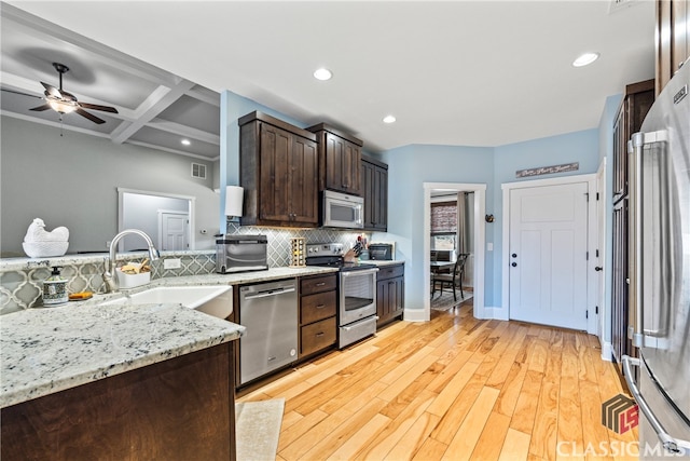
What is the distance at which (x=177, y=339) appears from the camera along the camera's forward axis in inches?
33.8

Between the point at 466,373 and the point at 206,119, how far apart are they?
475 cm

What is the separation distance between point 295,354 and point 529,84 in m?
3.45

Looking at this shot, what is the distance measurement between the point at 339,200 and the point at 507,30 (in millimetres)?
2288

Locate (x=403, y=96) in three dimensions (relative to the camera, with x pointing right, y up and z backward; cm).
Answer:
(62, 142, -301)

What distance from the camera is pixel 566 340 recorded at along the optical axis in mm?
3494

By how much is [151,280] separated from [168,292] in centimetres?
40

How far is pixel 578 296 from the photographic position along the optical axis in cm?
383

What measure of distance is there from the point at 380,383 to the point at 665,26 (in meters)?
2.73

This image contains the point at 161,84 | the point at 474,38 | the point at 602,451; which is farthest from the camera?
the point at 161,84

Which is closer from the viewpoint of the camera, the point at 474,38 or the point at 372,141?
the point at 474,38

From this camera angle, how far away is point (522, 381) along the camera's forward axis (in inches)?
99.0

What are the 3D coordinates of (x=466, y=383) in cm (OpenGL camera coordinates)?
(106, -134, -248)

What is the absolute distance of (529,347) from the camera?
3.30 meters

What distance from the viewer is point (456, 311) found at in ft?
16.0

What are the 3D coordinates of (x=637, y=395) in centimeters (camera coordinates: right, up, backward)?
(113, -64, -110)

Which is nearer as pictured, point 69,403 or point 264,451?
point 69,403

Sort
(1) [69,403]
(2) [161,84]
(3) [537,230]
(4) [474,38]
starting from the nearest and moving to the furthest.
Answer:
(1) [69,403]
(4) [474,38]
(2) [161,84]
(3) [537,230]

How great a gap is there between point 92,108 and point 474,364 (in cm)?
492

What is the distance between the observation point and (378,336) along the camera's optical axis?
3.68 meters

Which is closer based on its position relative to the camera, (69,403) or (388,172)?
(69,403)

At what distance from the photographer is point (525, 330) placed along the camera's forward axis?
153 inches

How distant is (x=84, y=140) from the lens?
4668mm
